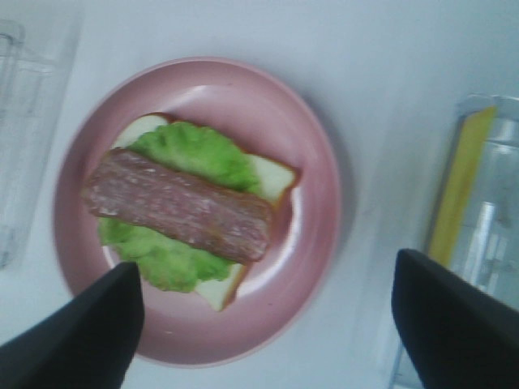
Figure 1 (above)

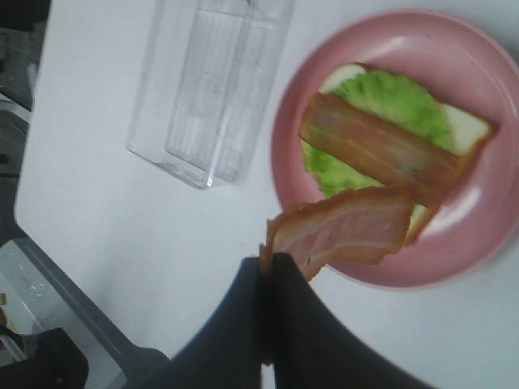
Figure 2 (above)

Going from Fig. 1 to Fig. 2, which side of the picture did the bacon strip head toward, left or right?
Right.
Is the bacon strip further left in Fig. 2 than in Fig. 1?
No.
